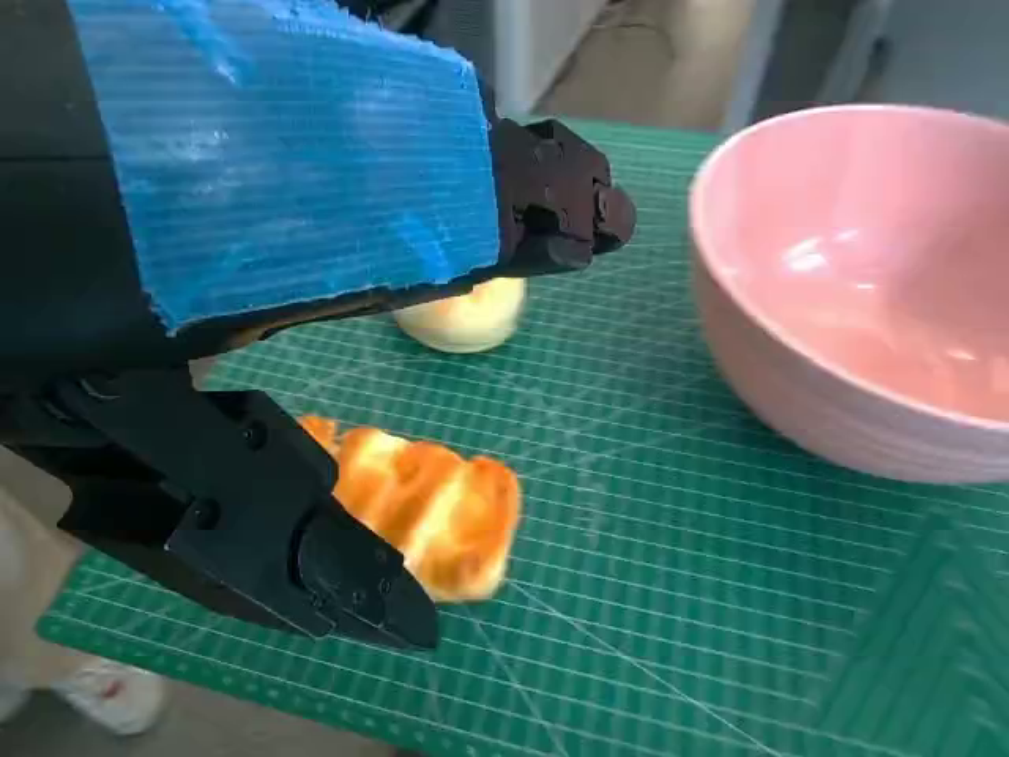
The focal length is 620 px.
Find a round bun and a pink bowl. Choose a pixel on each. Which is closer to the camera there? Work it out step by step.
Round bun: at (461, 313), depth: about 30.2 cm
Pink bowl: at (875, 276), depth: about 33.8 cm
Comparison: 30.2 < 33.8
Closer: round bun
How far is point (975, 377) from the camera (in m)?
0.291
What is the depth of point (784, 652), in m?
0.232
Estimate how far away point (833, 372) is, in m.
0.191
